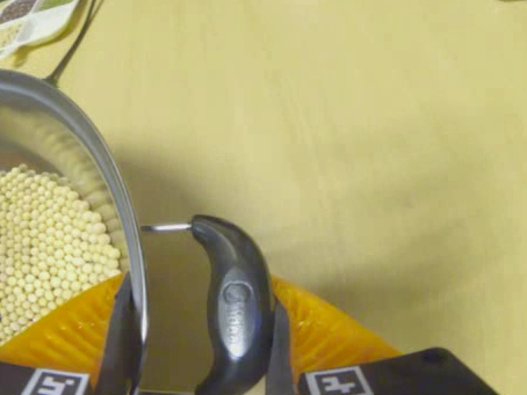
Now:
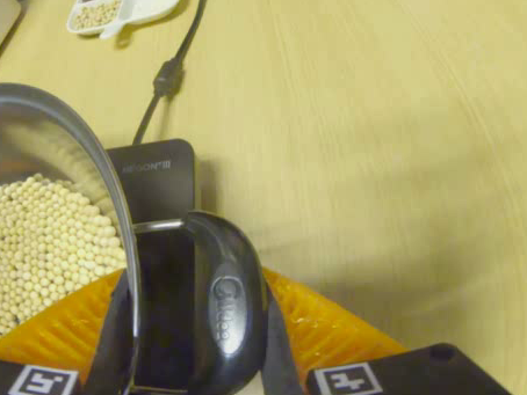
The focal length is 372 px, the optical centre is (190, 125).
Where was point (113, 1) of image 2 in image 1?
[17, 24]
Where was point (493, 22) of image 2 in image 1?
[352, 28]
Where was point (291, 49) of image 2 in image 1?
[144, 64]
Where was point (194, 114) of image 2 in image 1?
hidden
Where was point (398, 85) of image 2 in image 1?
[227, 93]
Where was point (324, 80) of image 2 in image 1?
[162, 91]
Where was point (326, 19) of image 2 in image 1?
[182, 35]
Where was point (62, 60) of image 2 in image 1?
out of view
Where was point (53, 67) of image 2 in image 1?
out of view
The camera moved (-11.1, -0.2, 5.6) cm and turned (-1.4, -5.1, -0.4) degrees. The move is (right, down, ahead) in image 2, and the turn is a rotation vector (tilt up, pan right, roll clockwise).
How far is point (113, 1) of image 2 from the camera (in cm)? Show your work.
Match in image 1: (17, 24)
Lens distortion: too large to triangulate
Depth ≈ 45.9 cm
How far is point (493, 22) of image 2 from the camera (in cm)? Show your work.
Match in image 1: (352, 28)
Lens distortion: too large to triangulate
Depth ≈ 27.3 cm
